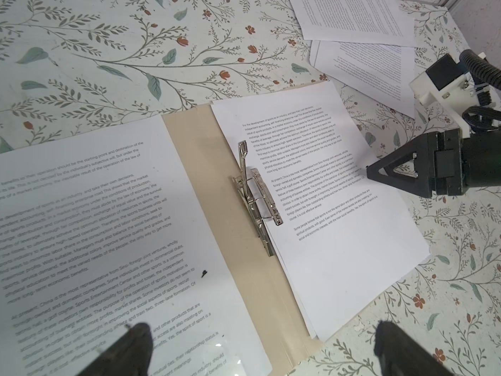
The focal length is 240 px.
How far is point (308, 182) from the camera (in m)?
0.326
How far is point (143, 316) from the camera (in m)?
0.224
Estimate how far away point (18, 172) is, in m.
0.232
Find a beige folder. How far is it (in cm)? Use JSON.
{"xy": [199, 140], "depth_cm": 29.7}
